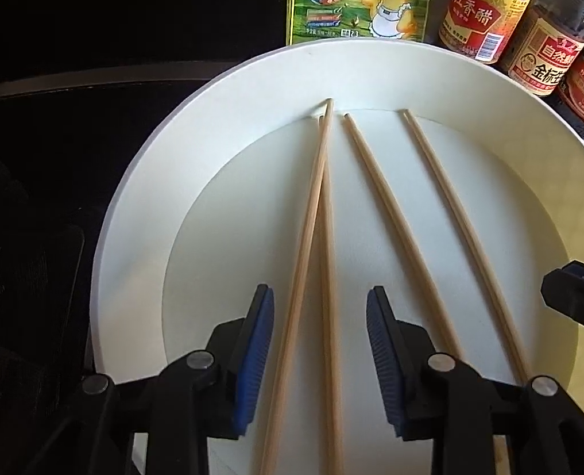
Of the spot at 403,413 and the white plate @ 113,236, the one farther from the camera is the white plate @ 113,236.
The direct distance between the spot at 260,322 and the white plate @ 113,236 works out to 8 cm.
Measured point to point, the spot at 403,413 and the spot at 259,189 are 16 cm apart.
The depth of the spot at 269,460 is 15 cm.
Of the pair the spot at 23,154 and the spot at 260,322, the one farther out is the spot at 23,154.
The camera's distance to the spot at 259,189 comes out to 21 cm.
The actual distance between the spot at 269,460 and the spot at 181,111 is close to 18 cm.
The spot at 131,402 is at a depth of 7 cm.
